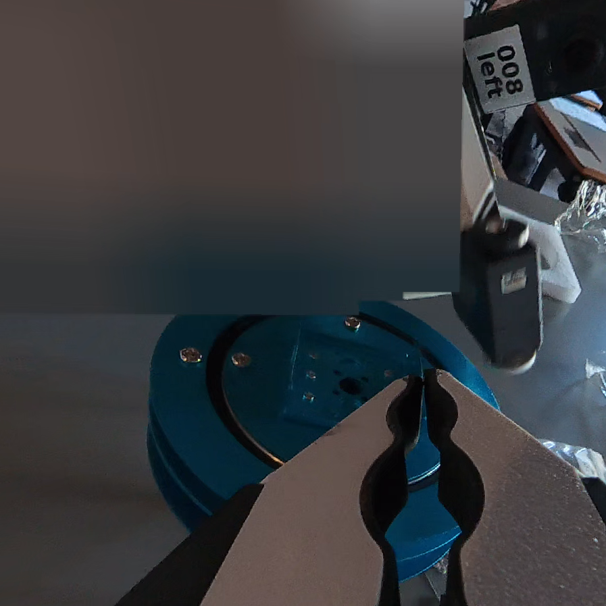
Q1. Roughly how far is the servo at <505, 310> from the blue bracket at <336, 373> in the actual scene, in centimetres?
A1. about 6.1 centimetres

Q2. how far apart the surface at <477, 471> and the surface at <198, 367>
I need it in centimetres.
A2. about 10.7 centimetres

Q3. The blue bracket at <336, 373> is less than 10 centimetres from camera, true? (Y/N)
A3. N

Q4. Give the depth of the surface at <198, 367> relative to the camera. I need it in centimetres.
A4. about 17.7 centimetres

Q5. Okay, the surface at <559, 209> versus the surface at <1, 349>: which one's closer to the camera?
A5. the surface at <1, 349>

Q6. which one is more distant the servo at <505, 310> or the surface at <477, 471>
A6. the servo at <505, 310>

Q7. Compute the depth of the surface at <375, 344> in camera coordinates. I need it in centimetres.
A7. about 20.6 centimetres

